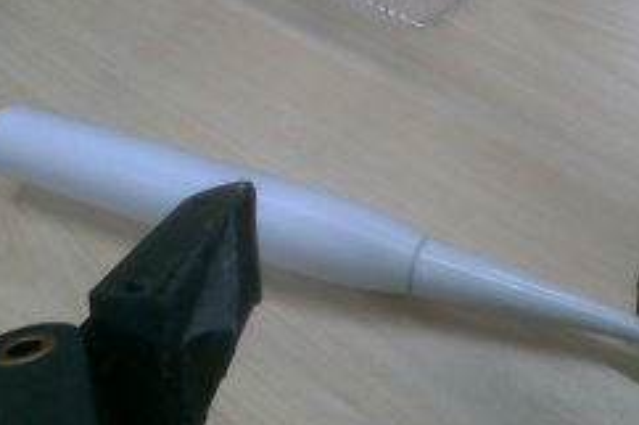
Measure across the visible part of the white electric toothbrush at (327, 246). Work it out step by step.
Real size: about 2.3 cm
Endpoints: (318, 278), (342, 200)
Size in pixels = sqrt((342 - 318)^2 + (278 - 200)^2) = 82 px
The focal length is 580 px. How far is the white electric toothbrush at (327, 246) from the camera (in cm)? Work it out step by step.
Distance = focal length * real size / size in pixels = 580 * 2.3 / 82 = 16.3 cm
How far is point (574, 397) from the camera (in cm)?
14.4
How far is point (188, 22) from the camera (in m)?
0.245
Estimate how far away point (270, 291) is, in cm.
16.8
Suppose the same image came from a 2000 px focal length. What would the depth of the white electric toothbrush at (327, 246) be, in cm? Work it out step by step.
Distance = focal length * real size / size in pixels = 2000 * 2.3 / 82 = 56.1 cm
